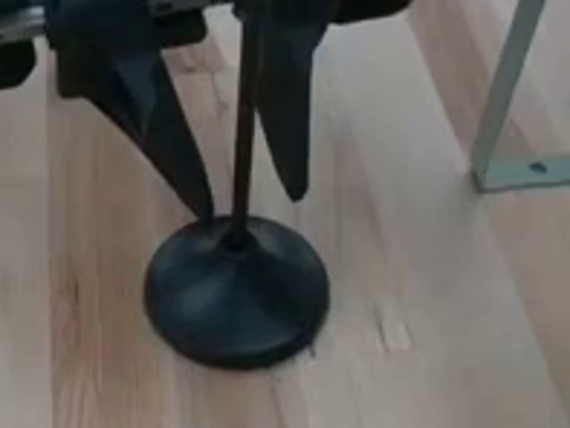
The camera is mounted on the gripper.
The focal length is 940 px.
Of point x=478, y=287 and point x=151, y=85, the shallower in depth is point x=151, y=85.
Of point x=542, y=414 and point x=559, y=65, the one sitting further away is point x=559, y=65.
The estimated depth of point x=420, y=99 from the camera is 433mm.
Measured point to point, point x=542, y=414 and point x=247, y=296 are 108mm apart.
